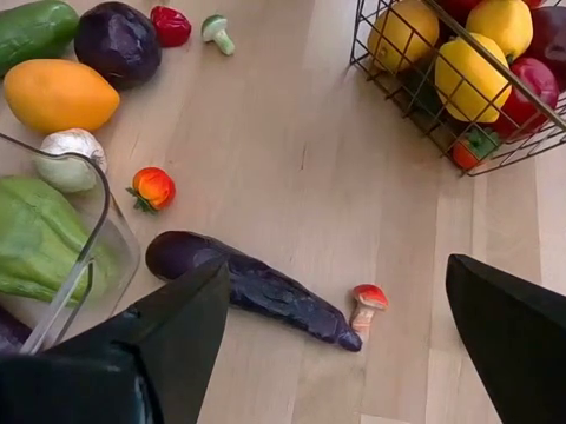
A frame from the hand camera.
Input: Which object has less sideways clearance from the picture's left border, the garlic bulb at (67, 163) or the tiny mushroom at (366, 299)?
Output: the garlic bulb
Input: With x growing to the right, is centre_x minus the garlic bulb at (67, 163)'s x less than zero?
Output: no
